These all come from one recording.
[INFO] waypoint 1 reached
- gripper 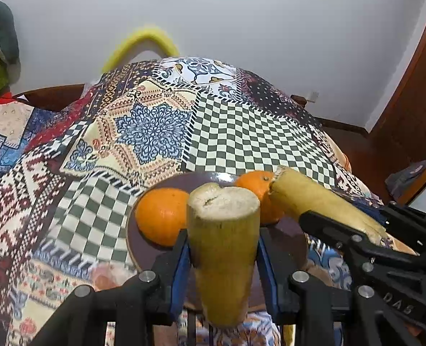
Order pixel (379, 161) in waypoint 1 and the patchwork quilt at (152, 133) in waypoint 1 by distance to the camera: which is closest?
The patchwork quilt at (152, 133) in waypoint 1
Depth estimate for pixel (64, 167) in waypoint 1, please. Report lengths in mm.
~244 mm
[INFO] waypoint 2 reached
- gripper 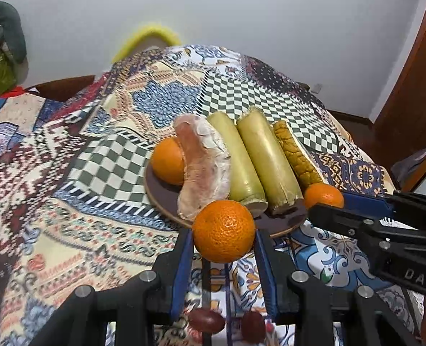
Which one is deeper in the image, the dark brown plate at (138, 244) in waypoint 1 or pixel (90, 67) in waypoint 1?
Pixel (90, 67) in waypoint 1
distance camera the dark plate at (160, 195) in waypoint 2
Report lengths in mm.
~209 mm
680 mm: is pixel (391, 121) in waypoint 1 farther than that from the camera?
Yes
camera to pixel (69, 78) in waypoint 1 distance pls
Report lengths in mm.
~1072 mm
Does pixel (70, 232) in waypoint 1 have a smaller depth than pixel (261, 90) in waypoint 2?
Yes
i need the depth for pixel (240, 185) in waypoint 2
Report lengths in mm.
~192 mm
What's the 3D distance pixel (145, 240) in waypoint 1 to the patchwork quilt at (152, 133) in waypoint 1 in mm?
~185 mm
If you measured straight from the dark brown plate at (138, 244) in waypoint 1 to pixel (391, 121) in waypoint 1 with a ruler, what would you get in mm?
~2241 mm
